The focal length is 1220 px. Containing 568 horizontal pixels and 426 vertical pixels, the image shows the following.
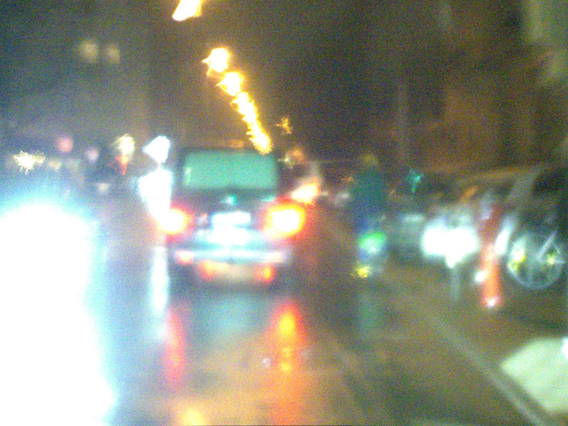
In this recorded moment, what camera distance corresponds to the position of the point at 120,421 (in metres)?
7.15

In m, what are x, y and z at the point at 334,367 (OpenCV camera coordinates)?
(0.36, 1.11, 8.83)

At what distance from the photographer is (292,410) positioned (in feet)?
24.6

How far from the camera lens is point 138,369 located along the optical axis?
8765 millimetres

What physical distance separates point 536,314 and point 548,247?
294 cm

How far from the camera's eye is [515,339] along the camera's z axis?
9.84m

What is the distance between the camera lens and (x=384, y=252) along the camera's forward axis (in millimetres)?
16742

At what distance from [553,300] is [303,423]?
6.13 metres

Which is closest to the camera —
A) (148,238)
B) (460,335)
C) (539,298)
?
(460,335)

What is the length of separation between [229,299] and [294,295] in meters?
0.93

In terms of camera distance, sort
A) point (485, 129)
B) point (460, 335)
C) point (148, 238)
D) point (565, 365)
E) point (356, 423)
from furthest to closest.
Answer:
point (485, 129), point (148, 238), point (460, 335), point (565, 365), point (356, 423)

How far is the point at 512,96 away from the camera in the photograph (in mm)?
41733

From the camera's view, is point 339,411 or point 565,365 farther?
point 565,365

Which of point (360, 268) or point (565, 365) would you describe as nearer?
point (565, 365)

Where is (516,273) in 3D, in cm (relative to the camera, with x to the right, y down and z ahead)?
(278, 72, 1459)

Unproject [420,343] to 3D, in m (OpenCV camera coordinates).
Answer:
(1.11, 1.05, 9.90)

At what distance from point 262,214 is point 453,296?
375 centimetres

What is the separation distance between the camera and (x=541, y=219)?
47.8 feet

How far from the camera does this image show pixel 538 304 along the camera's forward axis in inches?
491

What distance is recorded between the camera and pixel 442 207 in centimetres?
1673

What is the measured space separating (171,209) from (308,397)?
354 inches

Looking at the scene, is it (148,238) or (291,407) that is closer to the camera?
(291,407)

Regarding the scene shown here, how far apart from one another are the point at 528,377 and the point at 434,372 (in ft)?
2.17
